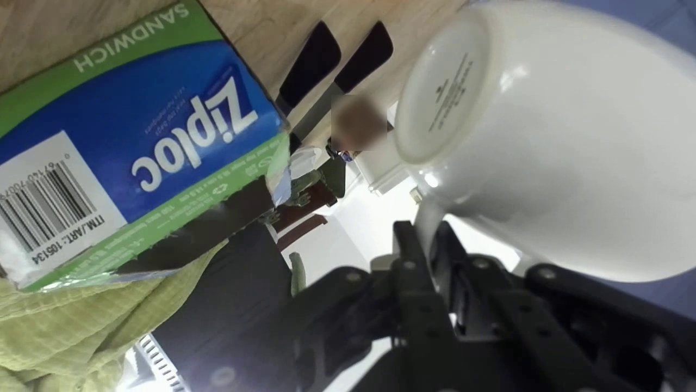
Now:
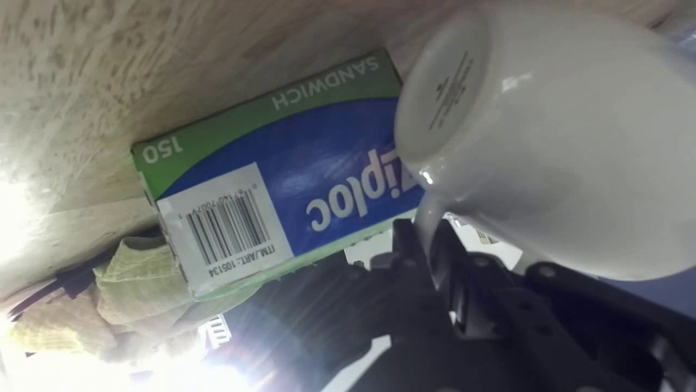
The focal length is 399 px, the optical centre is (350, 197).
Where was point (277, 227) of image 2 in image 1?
[101, 196]
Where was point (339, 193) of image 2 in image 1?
[166, 147]
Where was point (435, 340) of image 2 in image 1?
on the gripper
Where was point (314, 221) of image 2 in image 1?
[143, 181]
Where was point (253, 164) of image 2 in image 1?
[62, 133]
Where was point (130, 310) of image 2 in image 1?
[32, 349]
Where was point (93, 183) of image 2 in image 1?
out of view
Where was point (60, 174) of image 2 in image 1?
out of view
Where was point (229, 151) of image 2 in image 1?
[31, 124]
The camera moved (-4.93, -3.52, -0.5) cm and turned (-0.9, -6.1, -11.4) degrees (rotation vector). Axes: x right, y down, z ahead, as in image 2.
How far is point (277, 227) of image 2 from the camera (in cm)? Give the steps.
Same point in image 1: (101, 196)
Lens distortion: small
Without the rotation = (101, 196) rotated by (0.9, 6.1, 11.4) degrees = (161, 148)
Parallax in x = 161 - 277 = -116 px
Pixels from centre = 161 - 350 = -189 px
Depth = (focal length · move right - pixels from centre · move ahead) / parallax = (399 · (-4.93) - (-189) · (-0.5)) / (-116) = (-1967.07 - 94.5) / (-116) = -2061.57 / (-116) = 17.8 cm
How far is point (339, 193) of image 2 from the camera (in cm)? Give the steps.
Same point in image 1: (166, 147)
Lens distortion: small
Without the rotation = (166, 147) rotated by (0.9, 6.1, 11.4) degrees = (228, 113)
Parallax in x = 228 - 339 = -111 px
Pixels from centre = 228 - 350 = -122 px
Depth = (focal length · move right - pixels from centre · move ahead) / parallax = (399 · (-4.93) - (-122) · (-0.5)) / (-111) = (-1967.07 - 61) / (-111) = -2028.07 / (-111) = 18.3 cm
